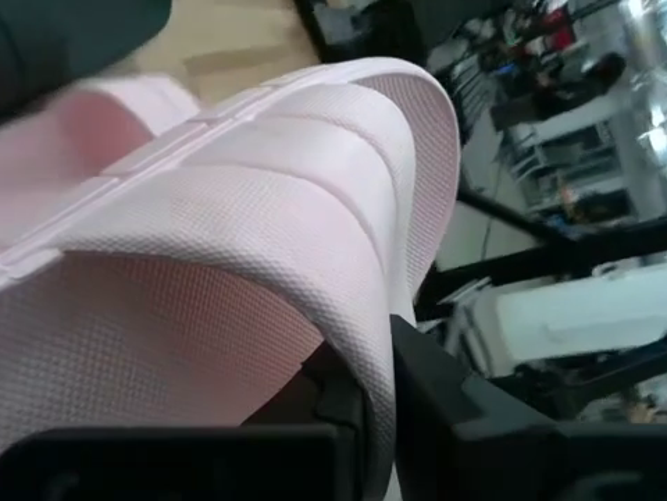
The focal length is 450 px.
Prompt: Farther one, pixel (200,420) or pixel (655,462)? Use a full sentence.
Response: Seen from the camera, of pixel (200,420) and pixel (655,462) the further one is pixel (200,420).

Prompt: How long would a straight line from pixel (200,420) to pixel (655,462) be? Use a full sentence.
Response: Pixel (655,462) lies at a distance from pixel (200,420) of about 0.135 m.

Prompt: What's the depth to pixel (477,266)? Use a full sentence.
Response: Pixel (477,266) appears at a camera distance of 0.703 m.

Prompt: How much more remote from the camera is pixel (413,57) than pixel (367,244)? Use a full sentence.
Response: The range offset of pixel (413,57) beyond pixel (367,244) is 0.508 m.

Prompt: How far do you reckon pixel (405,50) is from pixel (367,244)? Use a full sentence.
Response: The distance from pixel (405,50) to pixel (367,244) is 0.581 m.

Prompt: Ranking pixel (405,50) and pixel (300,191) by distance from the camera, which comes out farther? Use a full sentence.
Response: Of pixel (405,50) and pixel (300,191), the camera is farther from pixel (405,50).

